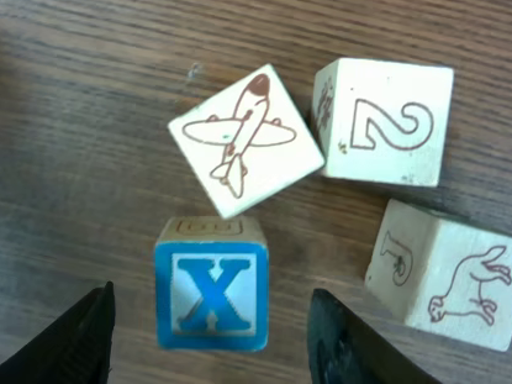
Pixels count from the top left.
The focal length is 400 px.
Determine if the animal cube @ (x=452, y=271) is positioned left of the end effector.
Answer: no
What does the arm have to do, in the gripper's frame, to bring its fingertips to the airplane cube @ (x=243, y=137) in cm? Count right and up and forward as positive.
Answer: [0.8, 3.4, 2.2]
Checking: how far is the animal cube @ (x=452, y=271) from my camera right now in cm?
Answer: 10.2
